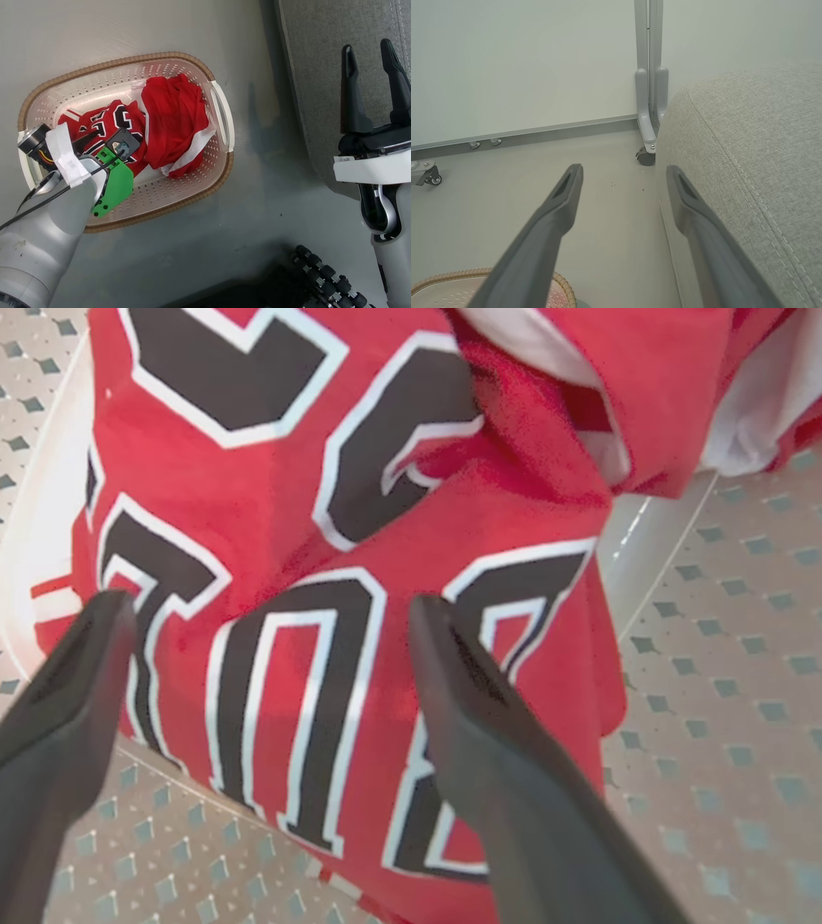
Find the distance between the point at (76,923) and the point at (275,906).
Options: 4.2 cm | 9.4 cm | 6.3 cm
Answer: 6.3 cm
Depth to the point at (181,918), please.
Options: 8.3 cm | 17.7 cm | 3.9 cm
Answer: 17.7 cm
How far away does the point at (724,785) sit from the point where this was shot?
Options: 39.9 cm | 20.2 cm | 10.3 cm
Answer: 20.2 cm
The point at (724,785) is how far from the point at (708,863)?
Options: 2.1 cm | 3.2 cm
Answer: 2.1 cm
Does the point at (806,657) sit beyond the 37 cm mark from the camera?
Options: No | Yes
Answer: No
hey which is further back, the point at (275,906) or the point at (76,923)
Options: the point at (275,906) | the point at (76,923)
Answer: the point at (275,906)
